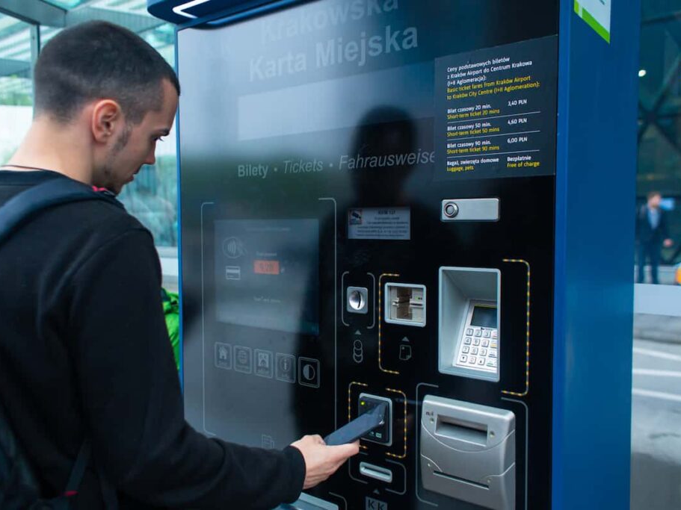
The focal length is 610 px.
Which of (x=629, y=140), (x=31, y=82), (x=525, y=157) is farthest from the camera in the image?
(x=31, y=82)

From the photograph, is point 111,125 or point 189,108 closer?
point 111,125

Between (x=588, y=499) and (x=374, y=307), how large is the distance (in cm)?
71

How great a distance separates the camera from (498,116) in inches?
54.5

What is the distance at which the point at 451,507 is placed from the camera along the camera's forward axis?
60.6 inches

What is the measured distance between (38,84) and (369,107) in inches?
32.0

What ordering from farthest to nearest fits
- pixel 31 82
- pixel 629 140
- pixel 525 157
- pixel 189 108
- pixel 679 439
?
pixel 31 82
pixel 679 439
pixel 189 108
pixel 629 140
pixel 525 157

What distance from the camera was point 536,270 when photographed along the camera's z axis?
1333mm

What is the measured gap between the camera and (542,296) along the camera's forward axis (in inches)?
52.3

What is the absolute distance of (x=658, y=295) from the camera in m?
1.76

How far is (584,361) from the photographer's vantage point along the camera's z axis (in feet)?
4.64

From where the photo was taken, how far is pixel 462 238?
145 cm

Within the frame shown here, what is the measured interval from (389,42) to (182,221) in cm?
98

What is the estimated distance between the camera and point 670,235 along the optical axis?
10764mm

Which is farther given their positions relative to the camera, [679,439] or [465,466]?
[679,439]

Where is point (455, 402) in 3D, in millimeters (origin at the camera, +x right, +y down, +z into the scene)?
(277, 356, 1469)

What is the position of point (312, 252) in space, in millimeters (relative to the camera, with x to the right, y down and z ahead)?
(-81, -9, 1789)

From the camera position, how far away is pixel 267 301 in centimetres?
194

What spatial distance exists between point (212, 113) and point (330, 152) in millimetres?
535

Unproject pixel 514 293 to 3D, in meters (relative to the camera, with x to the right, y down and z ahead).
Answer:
(0.39, 0.09, 1.37)

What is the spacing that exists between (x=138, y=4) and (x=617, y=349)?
4.35m

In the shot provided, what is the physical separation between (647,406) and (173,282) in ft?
22.1

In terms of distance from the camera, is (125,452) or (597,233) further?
(597,233)
